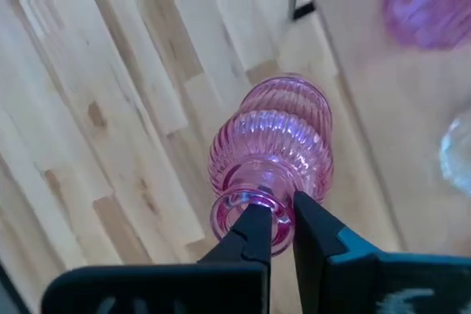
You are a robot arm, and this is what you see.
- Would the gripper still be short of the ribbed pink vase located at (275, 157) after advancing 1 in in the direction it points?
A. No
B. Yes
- A. No
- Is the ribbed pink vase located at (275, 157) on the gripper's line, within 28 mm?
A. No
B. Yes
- B. Yes
